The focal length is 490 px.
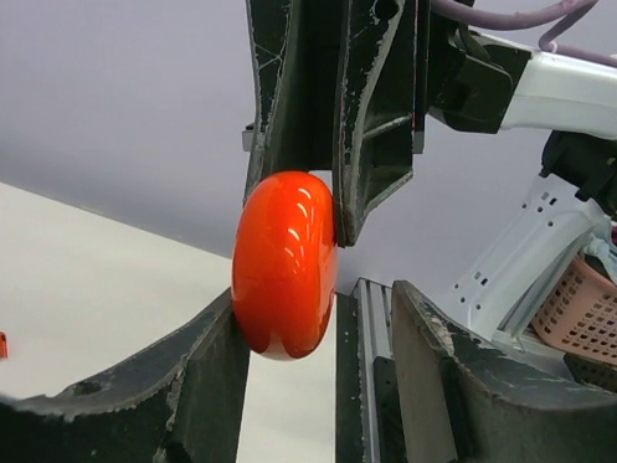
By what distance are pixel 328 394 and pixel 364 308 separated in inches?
8.56

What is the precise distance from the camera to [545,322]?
0.883 m

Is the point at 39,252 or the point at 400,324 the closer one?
the point at 400,324

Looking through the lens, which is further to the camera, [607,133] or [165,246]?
[165,246]

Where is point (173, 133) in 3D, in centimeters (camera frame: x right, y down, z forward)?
(-21.2, -15.4, 76.9)

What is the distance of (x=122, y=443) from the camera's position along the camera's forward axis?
2.11 inches

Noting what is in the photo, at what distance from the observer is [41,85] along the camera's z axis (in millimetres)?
747

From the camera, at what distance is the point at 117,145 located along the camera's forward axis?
78.2 cm

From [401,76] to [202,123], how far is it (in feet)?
2.036

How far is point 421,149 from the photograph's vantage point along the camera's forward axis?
205mm

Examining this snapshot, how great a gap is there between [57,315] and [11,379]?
97 millimetres

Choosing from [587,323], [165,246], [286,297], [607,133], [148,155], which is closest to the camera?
[286,297]

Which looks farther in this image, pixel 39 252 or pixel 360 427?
pixel 39 252

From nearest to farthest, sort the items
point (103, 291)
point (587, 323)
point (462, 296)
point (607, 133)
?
point (607, 133)
point (462, 296)
point (103, 291)
point (587, 323)

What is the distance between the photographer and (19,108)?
2.509ft

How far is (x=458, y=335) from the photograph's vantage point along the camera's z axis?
0.098 meters

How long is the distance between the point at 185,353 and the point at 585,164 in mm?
460

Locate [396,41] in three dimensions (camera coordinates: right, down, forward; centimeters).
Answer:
(3.3, -7.0, 17.7)

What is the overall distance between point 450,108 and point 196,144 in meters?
0.558

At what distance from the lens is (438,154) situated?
0.762 meters

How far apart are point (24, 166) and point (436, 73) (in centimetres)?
75.7

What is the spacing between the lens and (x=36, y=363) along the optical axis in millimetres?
487

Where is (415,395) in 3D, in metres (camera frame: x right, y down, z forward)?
(0.024, 0.037, 0.108)
